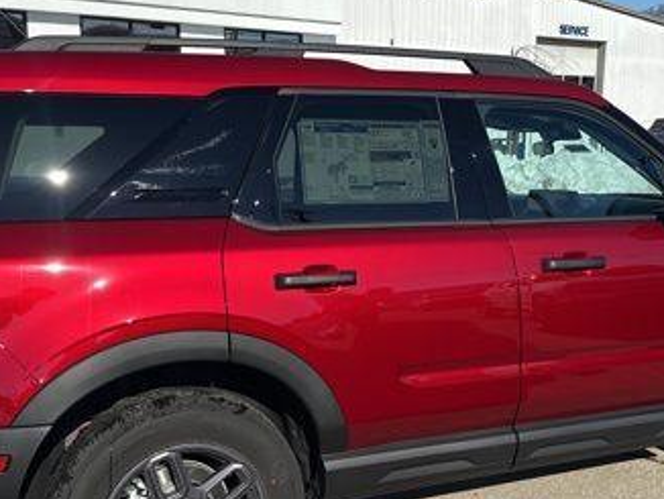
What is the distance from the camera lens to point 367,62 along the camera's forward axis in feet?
13.9

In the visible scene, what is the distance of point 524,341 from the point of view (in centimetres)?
327

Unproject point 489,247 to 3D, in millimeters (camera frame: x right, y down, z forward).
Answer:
(571, -8, 3215)

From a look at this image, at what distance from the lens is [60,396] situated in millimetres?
2729

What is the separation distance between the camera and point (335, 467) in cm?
312

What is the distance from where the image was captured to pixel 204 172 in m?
2.97

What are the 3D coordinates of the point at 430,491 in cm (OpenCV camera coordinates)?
(45, 110, 407)

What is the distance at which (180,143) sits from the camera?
9.72 feet

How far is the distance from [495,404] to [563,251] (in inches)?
24.5

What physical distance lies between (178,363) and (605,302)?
5.33 feet

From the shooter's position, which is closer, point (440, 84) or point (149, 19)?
point (440, 84)

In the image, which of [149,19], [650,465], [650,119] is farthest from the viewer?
[650,119]

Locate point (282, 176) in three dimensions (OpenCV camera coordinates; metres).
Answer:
(-0.17, -0.25, 3.06)

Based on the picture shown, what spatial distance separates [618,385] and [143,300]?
1.89 meters

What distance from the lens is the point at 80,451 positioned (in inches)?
111

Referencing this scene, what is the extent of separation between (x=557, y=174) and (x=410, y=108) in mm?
752

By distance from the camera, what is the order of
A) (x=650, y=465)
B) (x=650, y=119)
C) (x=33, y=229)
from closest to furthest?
(x=33, y=229)
(x=650, y=465)
(x=650, y=119)

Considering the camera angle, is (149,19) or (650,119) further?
(650,119)

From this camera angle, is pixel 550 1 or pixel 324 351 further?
pixel 550 1

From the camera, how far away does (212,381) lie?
9.95ft

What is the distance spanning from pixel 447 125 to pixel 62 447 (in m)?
1.73

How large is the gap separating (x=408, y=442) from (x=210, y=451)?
0.72 m

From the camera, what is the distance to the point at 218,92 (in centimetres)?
304
